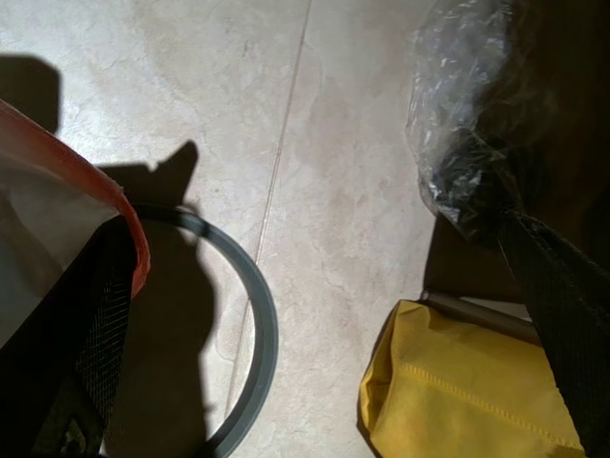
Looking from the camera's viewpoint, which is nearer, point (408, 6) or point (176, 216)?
point (176, 216)

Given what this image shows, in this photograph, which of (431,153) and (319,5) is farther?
(431,153)

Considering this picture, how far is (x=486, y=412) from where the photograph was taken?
41.4cm

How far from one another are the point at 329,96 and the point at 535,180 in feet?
0.803

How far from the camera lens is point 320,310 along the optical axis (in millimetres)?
464

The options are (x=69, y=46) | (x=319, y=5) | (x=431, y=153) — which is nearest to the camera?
(x=69, y=46)

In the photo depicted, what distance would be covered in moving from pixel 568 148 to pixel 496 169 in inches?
3.95

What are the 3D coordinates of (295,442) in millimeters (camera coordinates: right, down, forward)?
(-12, 218, 472)

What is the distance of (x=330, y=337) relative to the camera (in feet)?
1.565

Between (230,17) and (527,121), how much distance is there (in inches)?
12.42

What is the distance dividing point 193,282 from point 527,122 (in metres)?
0.370

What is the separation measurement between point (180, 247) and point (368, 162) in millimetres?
204

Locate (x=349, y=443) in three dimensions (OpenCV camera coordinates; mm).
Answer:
(48, 239, 516)

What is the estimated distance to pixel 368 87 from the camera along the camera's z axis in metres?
0.455

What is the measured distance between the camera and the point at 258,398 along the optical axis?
16.99 inches

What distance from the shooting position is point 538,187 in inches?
20.19

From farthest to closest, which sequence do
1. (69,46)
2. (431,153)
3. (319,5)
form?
(431,153), (319,5), (69,46)

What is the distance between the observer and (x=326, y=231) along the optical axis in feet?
1.492

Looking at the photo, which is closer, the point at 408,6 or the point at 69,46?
the point at 69,46

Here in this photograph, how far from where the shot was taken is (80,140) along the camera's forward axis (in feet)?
1.076

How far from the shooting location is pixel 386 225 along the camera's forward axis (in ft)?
1.626

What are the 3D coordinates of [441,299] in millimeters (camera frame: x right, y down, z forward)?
(150, 79, 527)

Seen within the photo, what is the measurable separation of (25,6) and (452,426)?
0.480m
